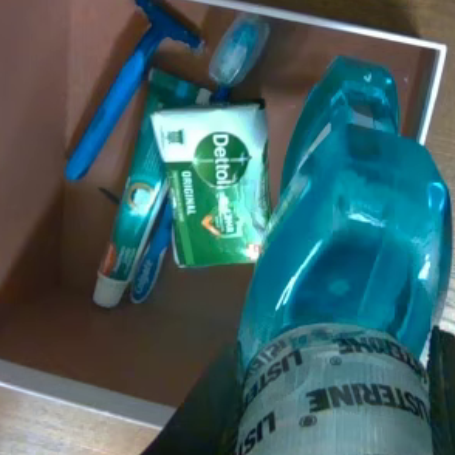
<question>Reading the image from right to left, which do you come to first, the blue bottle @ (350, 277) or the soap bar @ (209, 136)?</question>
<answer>the blue bottle</answer>
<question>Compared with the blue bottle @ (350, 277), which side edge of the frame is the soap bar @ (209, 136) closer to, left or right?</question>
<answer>left</answer>
